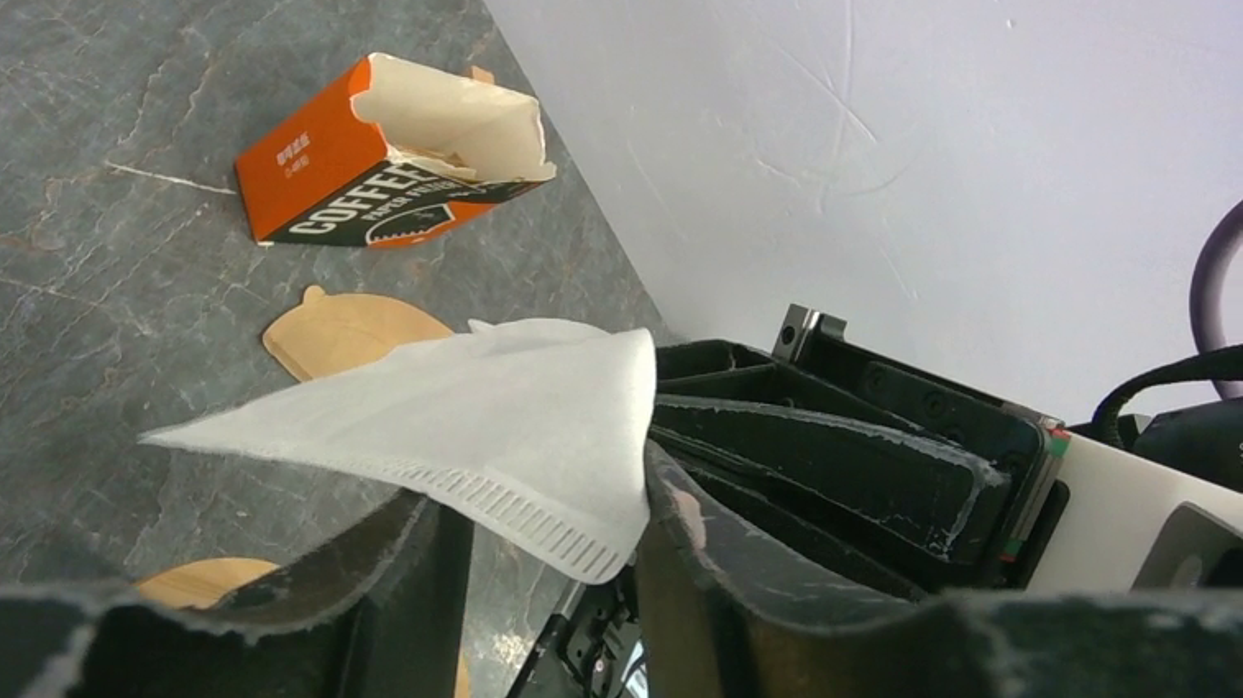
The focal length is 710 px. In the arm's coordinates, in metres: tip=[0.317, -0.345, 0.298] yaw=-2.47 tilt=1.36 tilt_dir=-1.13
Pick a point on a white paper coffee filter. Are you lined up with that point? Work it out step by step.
White paper coffee filter: pixel (475, 421)
Going straight down, the gripper lands at: (548, 453)
Offset right in the image ≈ -0.015 m
Offset up in the image ≈ 0.005 m
Image right, in the arm's axes = (cos(yaw), sin(yaw)) = (cos(-2.47), sin(-2.47)) = (-0.783, -0.622)
Image up, in the arm's axes = (-sin(yaw), cos(yaw)) = (0.622, -0.783)
Move = offset right × image right + offset up × image up = -0.015 × (-0.783, -0.622) + 0.005 × (0.622, -0.783) = (0.015, 0.005) m
New position = tip + move = (0.317, -0.345) + (0.015, 0.005) = (0.332, -0.340) m
Distance to move = √(0.015² + 0.005²) = 0.016 m
Lined up (within 0.02 m)? 0.016 < 0.02, so yes
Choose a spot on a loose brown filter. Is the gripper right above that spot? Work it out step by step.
Loose brown filter: pixel (344, 330)
Going straight down, the gripper lands at: (548, 453)
Offset right in the image ≈ 0.106 m (measured in the arm's xy plane; from this camera angle, the point appears left of the landing spot)
Offset up in the image ≈ 0.153 m
Image right, in the arm's axes = (cos(yaw), sin(yaw)) = (cos(-2.47), sin(-2.47)) = (-0.783, -0.622)
Image up, in the arm's axes = (-sin(yaw), cos(yaw)) = (0.622, -0.783)
Move = offset right × image right + offset up × image up = 0.106 × (-0.783, -0.622) + 0.153 × (0.622, -0.783) = (0.012, -0.186) m
New position = tip + move = (0.317, -0.345) + (0.012, -0.186) = (0.329, -0.531) m
Distance to move = √(0.012² + (-0.186)²) = 0.186 m
Lined up (within 0.02 m)? 0.186 ≥ 0.02, so no
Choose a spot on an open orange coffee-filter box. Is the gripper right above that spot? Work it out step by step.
Open orange coffee-filter box: pixel (376, 150)
Going straight down, the gripper lands at: (548, 453)
Offset right in the image ≈ 0.041 m (measured in the arm's xy plane; from this camera angle, the point appears left of the landing spot)
Offset up in the image ≈ 0.186 m
Image right, in the arm's axes = (cos(yaw), sin(yaw)) = (cos(-2.47), sin(-2.47)) = (-0.783, -0.622)
Image up, in the arm's axes = (-sin(yaw), cos(yaw)) = (0.622, -0.783)
Move = offset right × image right + offset up × image up = 0.041 × (-0.783, -0.622) + 0.186 × (0.622, -0.783) = (0.084, -0.171) m
New position = tip + move = (0.317, -0.345) + (0.084, -0.171) = (0.401, -0.516) m
Distance to move = √(0.084² + (-0.171)²) = 0.191 m
Lined up (within 0.02 m)? 0.191 ≥ 0.02, so no
